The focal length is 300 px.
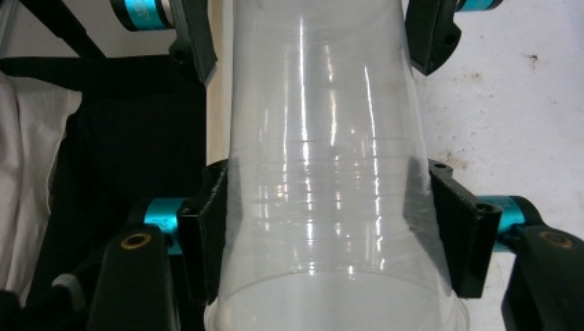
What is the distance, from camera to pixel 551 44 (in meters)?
0.246

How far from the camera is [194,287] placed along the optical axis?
0.252 feet

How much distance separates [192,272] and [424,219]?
0.210 feet

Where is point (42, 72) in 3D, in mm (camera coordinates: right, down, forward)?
(-429, -159, 511)

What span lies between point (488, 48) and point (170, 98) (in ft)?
1.281

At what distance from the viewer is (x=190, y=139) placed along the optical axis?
0.408m

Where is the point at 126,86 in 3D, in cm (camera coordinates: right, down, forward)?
(-27.7, -13.2, 49.7)

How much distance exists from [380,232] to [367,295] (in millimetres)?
17

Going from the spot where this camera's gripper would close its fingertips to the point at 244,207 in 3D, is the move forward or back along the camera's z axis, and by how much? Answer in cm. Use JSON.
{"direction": "back", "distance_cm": 2.7}

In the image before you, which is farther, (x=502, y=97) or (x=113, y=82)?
(x=113, y=82)

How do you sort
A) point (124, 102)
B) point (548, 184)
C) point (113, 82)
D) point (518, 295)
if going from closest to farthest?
point (518, 295) < point (548, 184) < point (124, 102) < point (113, 82)

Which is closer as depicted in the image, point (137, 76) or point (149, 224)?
point (149, 224)

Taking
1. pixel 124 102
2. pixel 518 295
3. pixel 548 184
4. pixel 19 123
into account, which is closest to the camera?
pixel 518 295

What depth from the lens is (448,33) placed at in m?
0.083

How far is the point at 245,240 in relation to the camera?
0.084 m

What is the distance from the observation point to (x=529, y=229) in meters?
0.068

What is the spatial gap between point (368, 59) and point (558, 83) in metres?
0.246

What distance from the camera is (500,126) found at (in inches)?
9.06

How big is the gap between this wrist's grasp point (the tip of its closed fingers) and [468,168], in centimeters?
16.6

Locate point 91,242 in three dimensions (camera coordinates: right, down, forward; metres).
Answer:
(-0.236, 0.091, 0.351)

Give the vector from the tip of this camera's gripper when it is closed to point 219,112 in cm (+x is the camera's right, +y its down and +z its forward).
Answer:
(-6.9, -5.0, 13.7)

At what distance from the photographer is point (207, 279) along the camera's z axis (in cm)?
7.7

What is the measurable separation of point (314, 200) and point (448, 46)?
0.059 m

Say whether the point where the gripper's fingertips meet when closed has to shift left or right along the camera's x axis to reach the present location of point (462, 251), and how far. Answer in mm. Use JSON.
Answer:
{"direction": "right", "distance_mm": 35}

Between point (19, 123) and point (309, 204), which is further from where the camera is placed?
point (19, 123)

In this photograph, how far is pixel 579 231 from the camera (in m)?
0.207

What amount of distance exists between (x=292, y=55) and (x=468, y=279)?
75 mm
